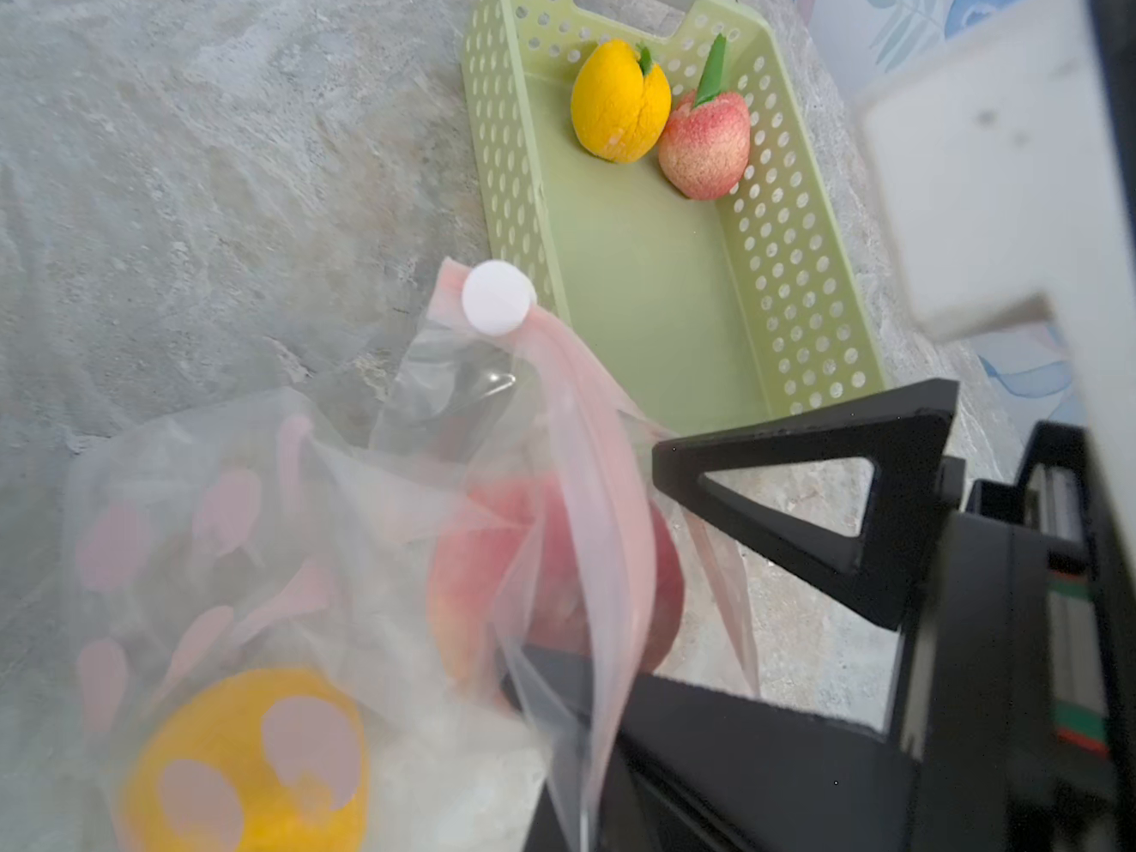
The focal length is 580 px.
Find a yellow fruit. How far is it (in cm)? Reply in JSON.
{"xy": [624, 95], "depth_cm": 36.0}
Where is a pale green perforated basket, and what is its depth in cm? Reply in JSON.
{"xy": [710, 296], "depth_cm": 41.4}
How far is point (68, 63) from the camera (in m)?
0.26
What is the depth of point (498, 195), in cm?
31.1
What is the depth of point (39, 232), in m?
0.23
